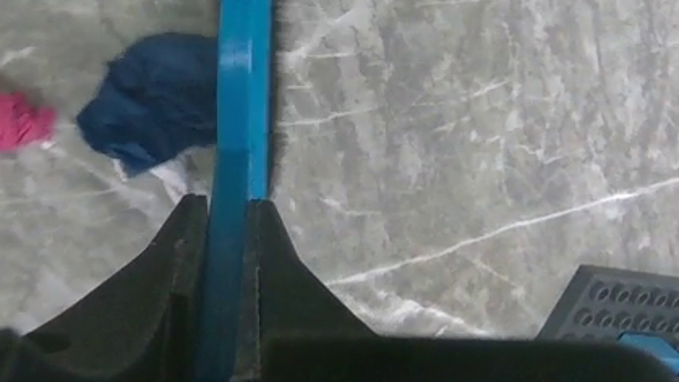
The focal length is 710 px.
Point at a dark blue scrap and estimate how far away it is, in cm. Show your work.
Location: (145, 118)
Edges: (132, 46), (175, 156)
Apparent size = √((175 - 132)² + (156 - 46)²) = 118 px
Actual size ≈ 3.5 cm
Distance from the camera = focal length × actual size / apparent size = 710 × 3.5 / 118 = 21.1 cm
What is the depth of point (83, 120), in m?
0.209
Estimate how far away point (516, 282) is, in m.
0.336
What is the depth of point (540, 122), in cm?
29.4
